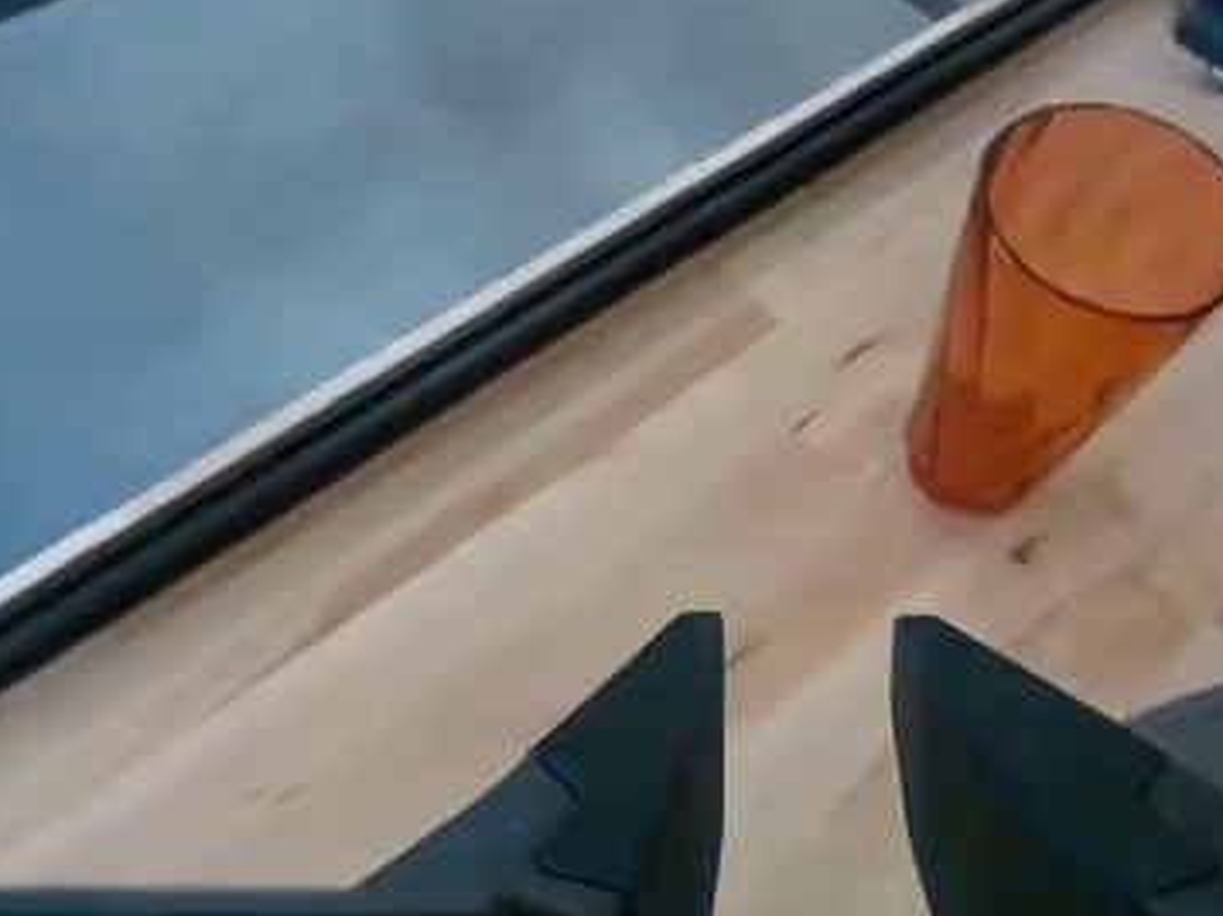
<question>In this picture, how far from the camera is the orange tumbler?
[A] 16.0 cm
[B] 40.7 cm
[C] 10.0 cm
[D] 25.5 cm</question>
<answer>[B] 40.7 cm</answer>
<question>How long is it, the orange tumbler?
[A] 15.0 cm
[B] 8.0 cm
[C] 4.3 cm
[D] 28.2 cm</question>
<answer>[A] 15.0 cm</answer>
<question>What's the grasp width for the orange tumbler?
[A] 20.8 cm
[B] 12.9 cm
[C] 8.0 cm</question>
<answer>[C] 8.0 cm</answer>
